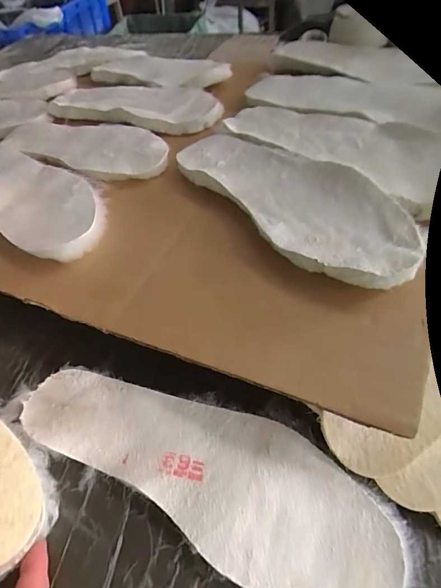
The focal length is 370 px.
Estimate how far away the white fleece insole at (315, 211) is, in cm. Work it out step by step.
Edge pixels: (177, 165), (426, 249)
True span ≈ 22.9 cm
Span in pixels = √((426 − 177)² + (249 − 165)²) = 263 px
Distance = focal length × true span ÷ span in pixels = 370 × 22.9 ÷ 263 = 32.2 cm
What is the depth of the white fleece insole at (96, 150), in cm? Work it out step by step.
Edge pixels: (3, 143), (169, 149)
True span ≈ 20.9 cm
Span in pixels = √((169 − 3)² + (149 − 143)²) = 166 px
Distance = focal length × true span ÷ span in pixels = 370 × 20.9 ÷ 166 = 46.6 cm
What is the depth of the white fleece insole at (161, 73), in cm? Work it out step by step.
Edge pixels: (92, 69), (231, 73)
True span ≈ 22.4 cm
Span in pixels = √((231 − 92)² + (73 − 69)²) = 139 px
Distance = focal length × true span ÷ span in pixels = 370 × 22.4 ÷ 139 = 59.6 cm
